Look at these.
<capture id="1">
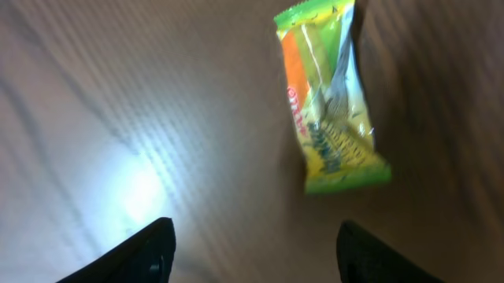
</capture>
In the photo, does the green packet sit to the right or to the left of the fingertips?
right
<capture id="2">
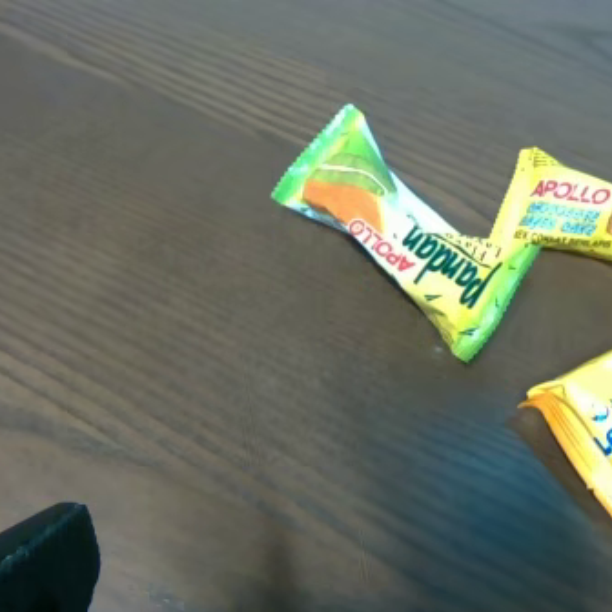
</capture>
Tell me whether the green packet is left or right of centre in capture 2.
right
